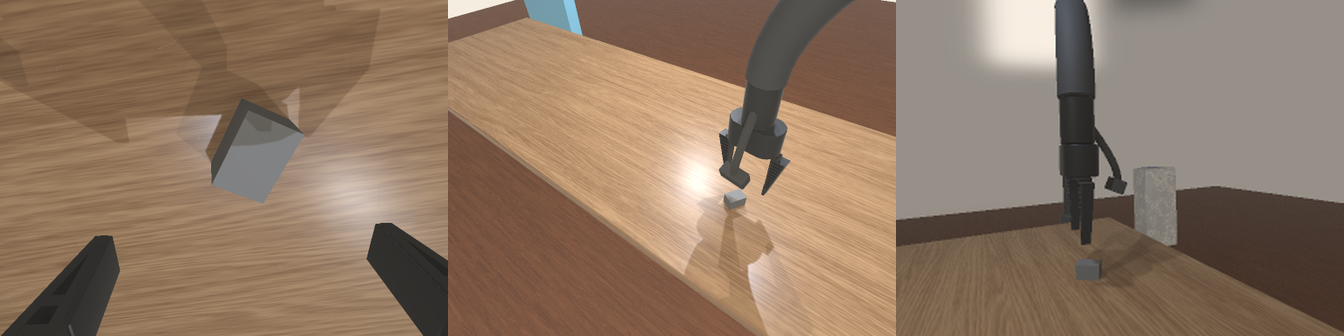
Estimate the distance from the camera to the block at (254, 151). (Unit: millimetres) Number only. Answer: 120
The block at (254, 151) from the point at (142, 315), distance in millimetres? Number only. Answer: 160
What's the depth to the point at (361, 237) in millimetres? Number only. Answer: 179
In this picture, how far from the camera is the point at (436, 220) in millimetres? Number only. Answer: 176
